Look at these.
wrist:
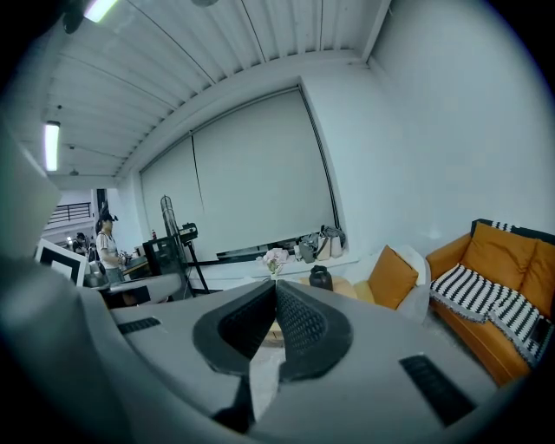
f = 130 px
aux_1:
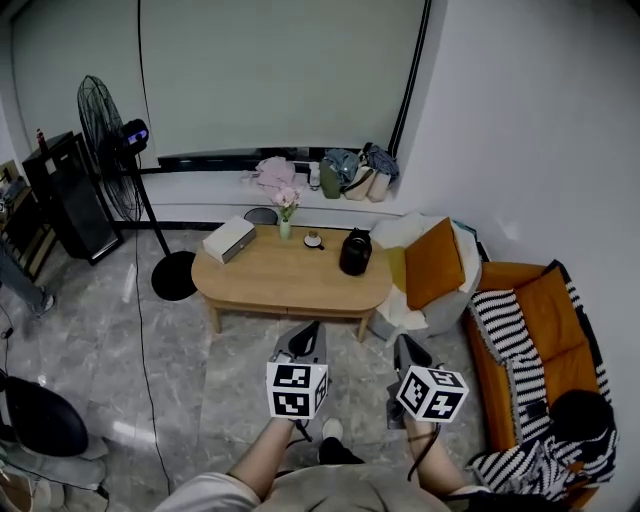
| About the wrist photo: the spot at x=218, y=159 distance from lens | 1467mm |
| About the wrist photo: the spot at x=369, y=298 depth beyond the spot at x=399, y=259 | 103mm |
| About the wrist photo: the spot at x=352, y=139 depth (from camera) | 1028mm |
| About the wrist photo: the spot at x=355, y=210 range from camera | 1126mm |
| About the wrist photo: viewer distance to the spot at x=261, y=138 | 1360mm |
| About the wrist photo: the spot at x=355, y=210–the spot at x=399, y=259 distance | 586mm |
